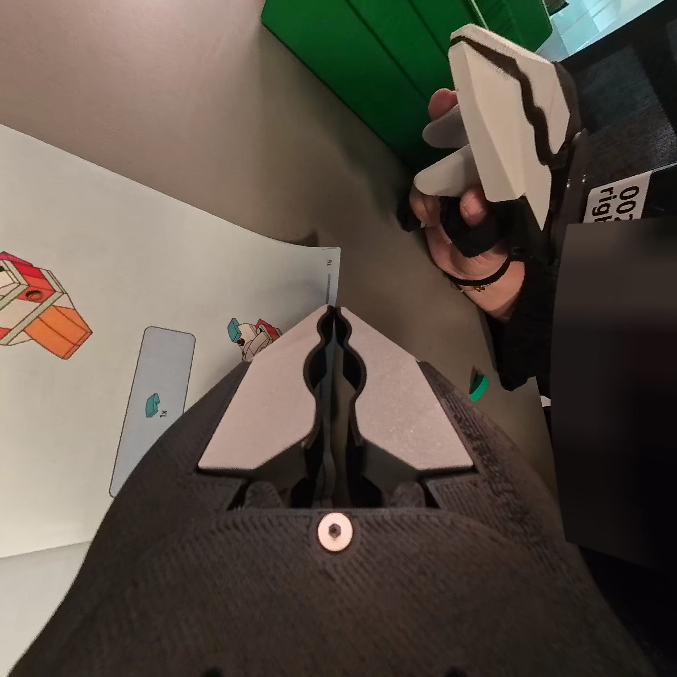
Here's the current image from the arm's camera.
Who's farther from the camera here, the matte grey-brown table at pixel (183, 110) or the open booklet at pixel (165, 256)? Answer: the matte grey-brown table
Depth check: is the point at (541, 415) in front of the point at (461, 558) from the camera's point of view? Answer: no
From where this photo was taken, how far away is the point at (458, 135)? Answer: 0.159 m
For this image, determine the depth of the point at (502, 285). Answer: 0.251 m
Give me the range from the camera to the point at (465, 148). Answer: 0.134 m
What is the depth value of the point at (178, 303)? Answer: 0.110 m
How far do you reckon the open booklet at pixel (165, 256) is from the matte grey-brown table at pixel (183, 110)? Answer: 0.084 m
